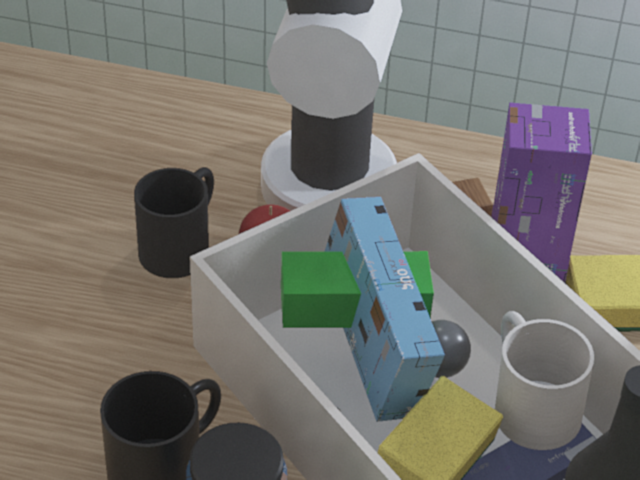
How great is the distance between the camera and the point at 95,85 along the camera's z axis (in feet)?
5.581

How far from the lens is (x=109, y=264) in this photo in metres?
1.497

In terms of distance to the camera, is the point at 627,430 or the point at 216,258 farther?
the point at 216,258

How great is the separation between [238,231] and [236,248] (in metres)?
0.132

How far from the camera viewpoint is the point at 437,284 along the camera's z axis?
4.883 ft

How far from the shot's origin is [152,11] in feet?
6.230

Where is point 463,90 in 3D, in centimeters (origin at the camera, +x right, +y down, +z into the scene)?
(17.8, -18.6, 185.8)

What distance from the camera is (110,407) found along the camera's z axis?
1.270 m

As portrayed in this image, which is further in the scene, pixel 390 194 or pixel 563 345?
pixel 390 194

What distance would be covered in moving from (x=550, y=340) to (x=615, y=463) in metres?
0.256

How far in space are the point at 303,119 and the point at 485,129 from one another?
0.465 m

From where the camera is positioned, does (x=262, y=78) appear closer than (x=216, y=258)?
No

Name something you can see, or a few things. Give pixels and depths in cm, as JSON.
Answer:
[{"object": "sponge", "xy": [441, 435], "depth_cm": 124.7}]

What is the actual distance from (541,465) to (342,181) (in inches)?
15.41

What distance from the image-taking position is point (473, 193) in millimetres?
1560

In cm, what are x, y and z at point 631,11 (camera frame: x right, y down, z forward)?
(35.8, -26.3, 172.0)

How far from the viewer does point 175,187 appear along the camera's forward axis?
1.493 m

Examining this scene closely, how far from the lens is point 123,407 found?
129.0cm
